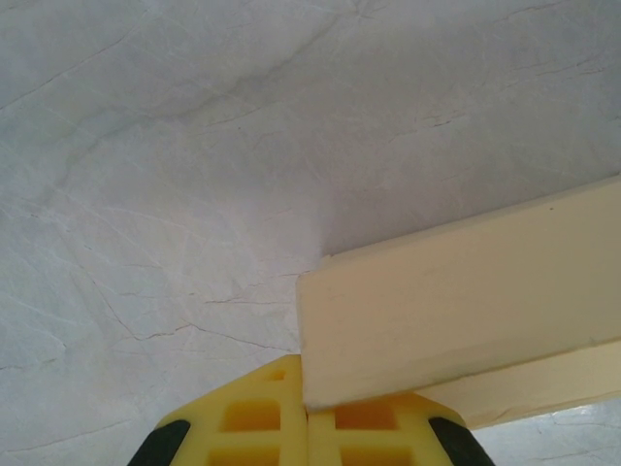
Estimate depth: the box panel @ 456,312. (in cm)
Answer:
9.3 cm
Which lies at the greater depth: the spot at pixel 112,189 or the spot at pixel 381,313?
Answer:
the spot at pixel 112,189
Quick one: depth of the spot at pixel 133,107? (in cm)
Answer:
21.3 cm
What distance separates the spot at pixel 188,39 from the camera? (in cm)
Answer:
20.6 cm
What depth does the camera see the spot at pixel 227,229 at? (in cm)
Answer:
21.0 cm
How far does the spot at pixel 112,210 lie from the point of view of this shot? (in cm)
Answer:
21.9 cm
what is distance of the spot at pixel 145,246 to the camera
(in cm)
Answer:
21.7 cm
